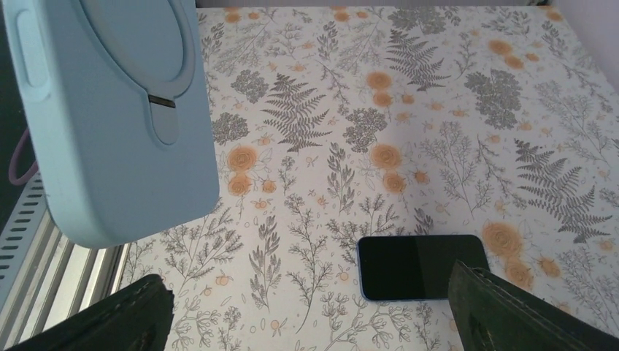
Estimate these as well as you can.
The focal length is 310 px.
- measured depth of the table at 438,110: 0.474 metres.
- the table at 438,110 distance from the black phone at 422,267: 0.249 metres.
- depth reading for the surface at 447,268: 0.348 metres.
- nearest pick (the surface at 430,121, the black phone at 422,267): The black phone at 422,267.
